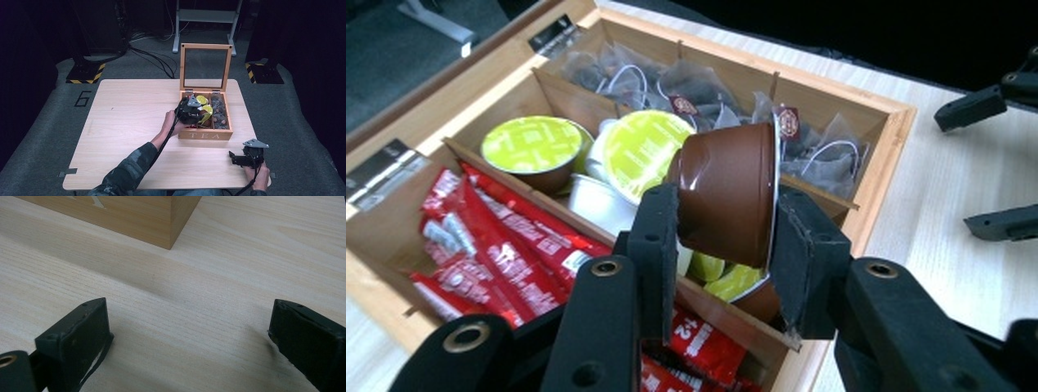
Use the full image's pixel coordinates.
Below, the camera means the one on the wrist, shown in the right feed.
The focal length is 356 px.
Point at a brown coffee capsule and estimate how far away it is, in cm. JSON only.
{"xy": [725, 192], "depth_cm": 10.2}
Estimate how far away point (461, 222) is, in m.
0.161
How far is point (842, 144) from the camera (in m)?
0.209
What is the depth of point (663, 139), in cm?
18.0
